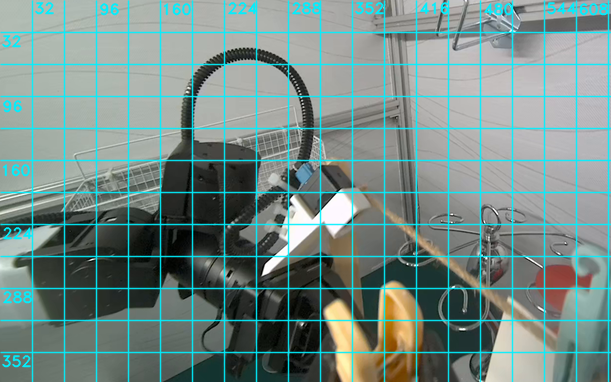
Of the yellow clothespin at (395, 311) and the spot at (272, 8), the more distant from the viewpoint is the spot at (272, 8).
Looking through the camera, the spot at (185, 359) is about 0.788 m away.
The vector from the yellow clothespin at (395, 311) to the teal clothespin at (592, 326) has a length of 0.092 m.
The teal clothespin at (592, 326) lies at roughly 0.111 m from the camera.
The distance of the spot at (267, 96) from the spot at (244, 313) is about 0.509 m.
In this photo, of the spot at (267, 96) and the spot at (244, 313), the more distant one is the spot at (267, 96).
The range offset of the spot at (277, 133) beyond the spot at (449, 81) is 0.092 m.
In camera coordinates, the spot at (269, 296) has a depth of 0.240 m.
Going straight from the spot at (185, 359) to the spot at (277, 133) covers 0.483 m.
